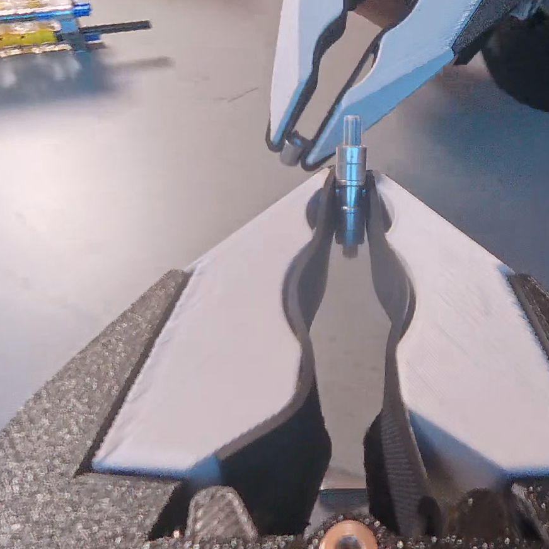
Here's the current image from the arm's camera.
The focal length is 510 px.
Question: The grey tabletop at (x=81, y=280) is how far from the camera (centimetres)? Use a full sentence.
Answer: The grey tabletop at (x=81, y=280) appears at a camera distance of 22.4 centimetres.

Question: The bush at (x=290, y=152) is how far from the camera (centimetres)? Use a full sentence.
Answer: The bush at (x=290, y=152) appears at a camera distance of 18.1 centimetres.

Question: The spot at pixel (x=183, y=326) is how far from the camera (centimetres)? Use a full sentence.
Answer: The spot at pixel (x=183, y=326) appears at a camera distance of 8.9 centimetres.

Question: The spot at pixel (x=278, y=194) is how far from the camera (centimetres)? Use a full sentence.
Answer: The spot at pixel (x=278, y=194) appears at a camera distance of 24.8 centimetres.

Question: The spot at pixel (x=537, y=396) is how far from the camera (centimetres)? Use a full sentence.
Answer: The spot at pixel (x=537, y=396) appears at a camera distance of 7.0 centimetres.

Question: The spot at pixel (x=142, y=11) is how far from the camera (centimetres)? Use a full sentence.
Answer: The spot at pixel (x=142, y=11) appears at a camera distance of 31.9 centimetres.

